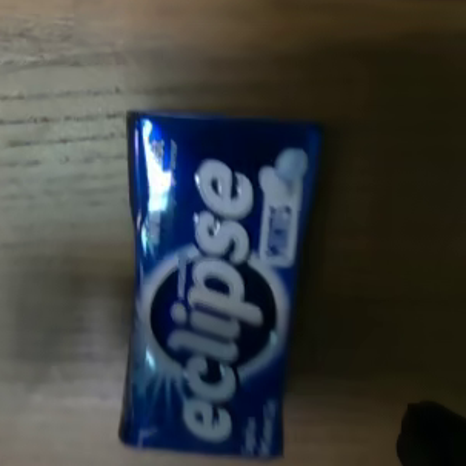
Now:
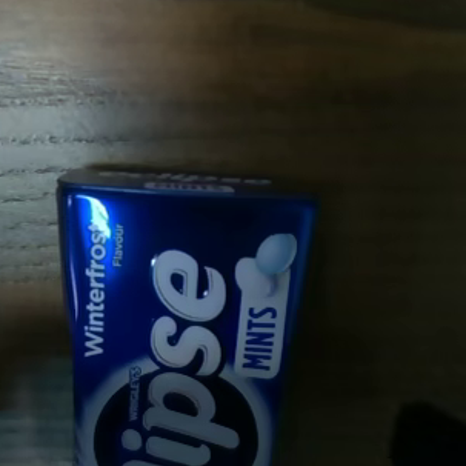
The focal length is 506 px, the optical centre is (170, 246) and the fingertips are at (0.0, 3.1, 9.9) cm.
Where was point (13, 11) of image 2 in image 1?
out of view
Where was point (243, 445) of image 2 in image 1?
[265, 321]
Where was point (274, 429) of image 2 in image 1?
[290, 308]
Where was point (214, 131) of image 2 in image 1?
[244, 83]
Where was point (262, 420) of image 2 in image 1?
[280, 300]
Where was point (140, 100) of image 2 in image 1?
[186, 59]
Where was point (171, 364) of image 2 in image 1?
[210, 250]
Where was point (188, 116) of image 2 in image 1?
[224, 71]
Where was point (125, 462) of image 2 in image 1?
[173, 331]
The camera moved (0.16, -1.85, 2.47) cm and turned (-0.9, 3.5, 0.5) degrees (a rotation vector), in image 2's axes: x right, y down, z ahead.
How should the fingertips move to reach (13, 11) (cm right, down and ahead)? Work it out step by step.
Same point in image 1: out of view, so can't triangulate
Depth by eye ≈ 8.6 cm
Right of the camera = (x − centre x) × depth ÷ focal length = (13 − 170) × 8.6 ÷ 506 = -2.7 cm
Down from the camera = (y − centre y) × depth ÷ focal length = (11 − 246) × 8.6 ÷ 506 = -4.0 cm
From the fingertips = (right, down, depth) − fingertips = (-2.7, -4.0, 8.6) − (0.0, 3.1, 9.9) = (-2.7, -7.1, -1.3) cm
Between the fingers? no
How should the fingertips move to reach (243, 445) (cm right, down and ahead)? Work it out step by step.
Same point in image 1: (265, 321)
Lens distortion: small
With the camera's turn undone = (265, 321) rotated by (0.9, -3.5, -0.5) degrees = (234, 312)
Disparity in y = 312 − 445 = -133 px
Pixels from centre = 312 − 246 = 66 px
Depth = (focal length × move down − pixels from centre × move ahead) ÷ disparity = (506 × (-1.85) − 66 × 2.47) ÷ (-133) = (-936.1 − 163.02) ÷ (-133) = -1099.12 ÷ (-133) = 8.3 cm
Right of the camera = (x − centre x) × depth ÷ focal length = (243 − 170) × 8.3 ÷ 506 = 1.2 cm
Down from the camera = (y − centre y) × depth ÷ focal length = (445 − 246) × 8.3 ÷ 506 = 3.3 cm
From the fingertips = (right, down, depth) − fingertips = (1.2, 3.3, 8.3) − (0.0, 3.1, 9.9) = (1.2, 0.2, -1.6) cm
Between the fingers? yes
